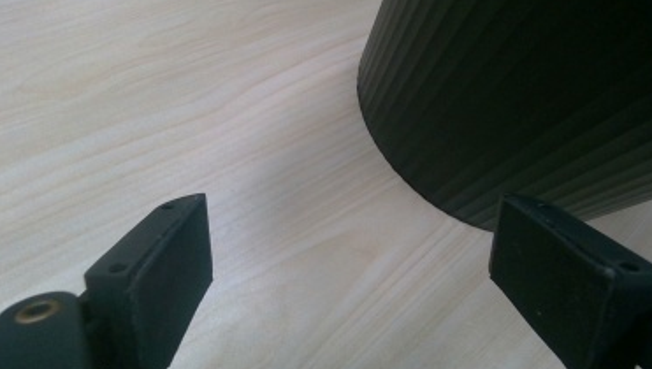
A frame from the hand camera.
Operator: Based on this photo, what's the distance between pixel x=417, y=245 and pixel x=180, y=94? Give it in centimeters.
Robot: 16.5
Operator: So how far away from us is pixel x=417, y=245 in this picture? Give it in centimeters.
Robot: 22.1
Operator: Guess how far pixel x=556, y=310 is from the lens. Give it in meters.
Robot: 0.078
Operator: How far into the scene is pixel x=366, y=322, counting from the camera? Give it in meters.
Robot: 0.194
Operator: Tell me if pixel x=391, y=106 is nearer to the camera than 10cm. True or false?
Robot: false
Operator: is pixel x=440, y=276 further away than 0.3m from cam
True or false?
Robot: false
